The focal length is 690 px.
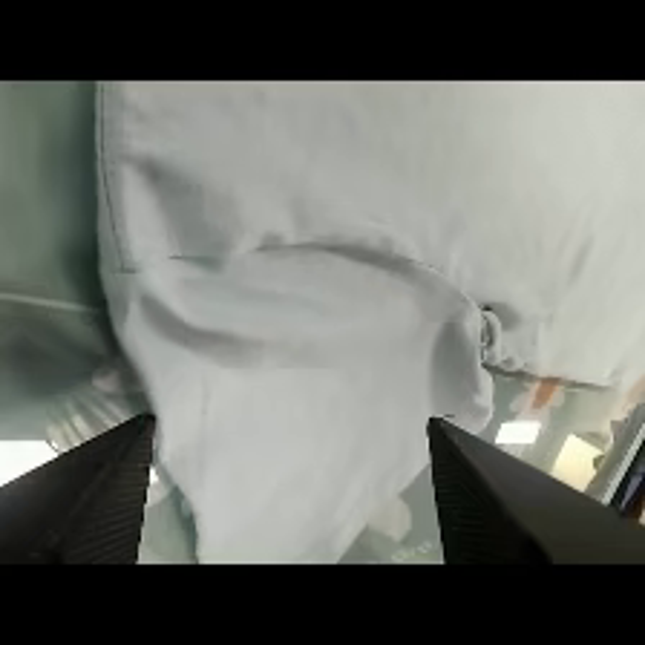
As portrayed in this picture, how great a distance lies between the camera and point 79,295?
0.16 m

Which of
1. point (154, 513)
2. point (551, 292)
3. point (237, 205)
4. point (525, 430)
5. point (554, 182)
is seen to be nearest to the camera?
point (237, 205)

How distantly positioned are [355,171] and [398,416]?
0.14 meters

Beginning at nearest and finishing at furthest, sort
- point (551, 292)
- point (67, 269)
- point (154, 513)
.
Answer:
point (67, 269), point (154, 513), point (551, 292)

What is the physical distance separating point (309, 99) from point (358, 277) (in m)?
0.07

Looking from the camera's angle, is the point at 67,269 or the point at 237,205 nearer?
the point at 67,269

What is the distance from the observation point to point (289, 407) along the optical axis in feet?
0.79

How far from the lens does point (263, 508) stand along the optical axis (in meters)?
0.26

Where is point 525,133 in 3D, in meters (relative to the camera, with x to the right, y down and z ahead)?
(0.094, -0.083, 0.288)

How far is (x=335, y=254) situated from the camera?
22.3cm

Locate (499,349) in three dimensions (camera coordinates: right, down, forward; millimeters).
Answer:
(104, 9, 363)

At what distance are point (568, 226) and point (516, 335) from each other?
65mm

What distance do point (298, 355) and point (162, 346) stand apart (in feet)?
0.19

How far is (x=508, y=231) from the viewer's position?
1.039 feet

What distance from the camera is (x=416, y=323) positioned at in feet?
0.93

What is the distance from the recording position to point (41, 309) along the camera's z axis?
150 millimetres

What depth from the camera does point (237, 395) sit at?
215 mm

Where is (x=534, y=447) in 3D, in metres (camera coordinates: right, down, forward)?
(0.171, 0.084, 0.508)

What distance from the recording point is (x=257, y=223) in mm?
188

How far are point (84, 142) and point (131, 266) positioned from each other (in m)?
0.03

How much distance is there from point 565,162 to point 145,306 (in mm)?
243

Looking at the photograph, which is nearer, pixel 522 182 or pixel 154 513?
pixel 154 513
